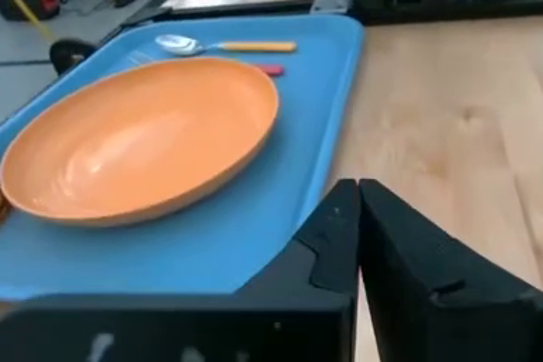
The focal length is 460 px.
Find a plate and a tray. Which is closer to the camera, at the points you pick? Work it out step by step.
Plate: at (143, 142), depth: about 45.3 cm
Tray: at (193, 251), depth: about 32.7 cm
Comparison: 32.7 < 45.3
Closer: tray
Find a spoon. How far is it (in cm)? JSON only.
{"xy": [177, 44], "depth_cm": 62.3}
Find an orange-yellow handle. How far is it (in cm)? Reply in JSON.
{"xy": [231, 46], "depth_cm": 60.2}
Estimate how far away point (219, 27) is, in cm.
64.3
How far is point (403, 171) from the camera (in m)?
0.371
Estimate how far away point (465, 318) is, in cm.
4.8
